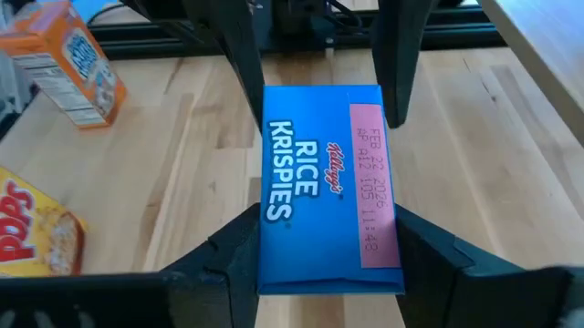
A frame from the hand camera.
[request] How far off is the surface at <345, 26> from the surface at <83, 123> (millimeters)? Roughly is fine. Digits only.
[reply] 374
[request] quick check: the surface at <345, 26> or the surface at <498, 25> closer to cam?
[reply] surface at <498, 25>
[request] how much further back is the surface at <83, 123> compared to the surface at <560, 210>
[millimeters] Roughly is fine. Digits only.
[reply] 86
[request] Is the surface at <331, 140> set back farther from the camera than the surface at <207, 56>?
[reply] No.
